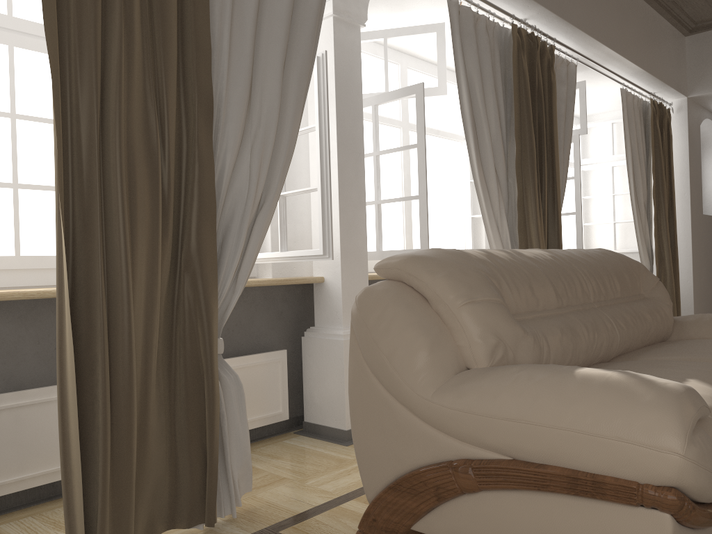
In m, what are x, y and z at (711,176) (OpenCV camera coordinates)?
(3.81, -0.96, 6.60)

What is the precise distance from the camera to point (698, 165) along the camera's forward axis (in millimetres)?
5867

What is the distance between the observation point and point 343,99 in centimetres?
307

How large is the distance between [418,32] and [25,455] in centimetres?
288

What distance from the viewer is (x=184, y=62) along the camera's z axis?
1990 millimetres

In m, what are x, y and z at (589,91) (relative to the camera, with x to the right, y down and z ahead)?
(2.03, -1.52, 5.34)

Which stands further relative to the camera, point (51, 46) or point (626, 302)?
point (626, 302)

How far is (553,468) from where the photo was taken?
146cm

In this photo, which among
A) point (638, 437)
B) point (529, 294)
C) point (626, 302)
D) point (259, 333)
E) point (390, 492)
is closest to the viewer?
point (638, 437)

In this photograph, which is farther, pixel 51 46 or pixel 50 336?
pixel 50 336

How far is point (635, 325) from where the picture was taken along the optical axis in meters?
2.54

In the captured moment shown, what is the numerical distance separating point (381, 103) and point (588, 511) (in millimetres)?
2491

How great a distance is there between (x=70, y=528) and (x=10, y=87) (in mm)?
1662

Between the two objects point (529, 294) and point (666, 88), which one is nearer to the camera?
point (529, 294)

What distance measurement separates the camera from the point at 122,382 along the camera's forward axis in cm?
172

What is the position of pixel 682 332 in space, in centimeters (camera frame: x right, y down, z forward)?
(154, 31, 290)

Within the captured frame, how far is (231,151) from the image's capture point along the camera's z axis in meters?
2.13

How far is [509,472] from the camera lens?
1.53 m

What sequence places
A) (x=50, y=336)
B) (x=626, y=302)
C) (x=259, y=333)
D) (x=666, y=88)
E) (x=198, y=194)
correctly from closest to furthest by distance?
(x=198, y=194) → (x=50, y=336) → (x=626, y=302) → (x=259, y=333) → (x=666, y=88)

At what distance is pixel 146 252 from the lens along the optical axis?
71.9 inches

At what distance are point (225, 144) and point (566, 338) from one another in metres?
1.33

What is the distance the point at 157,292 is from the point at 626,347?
5.97ft

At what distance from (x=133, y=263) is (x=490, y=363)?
1071 mm
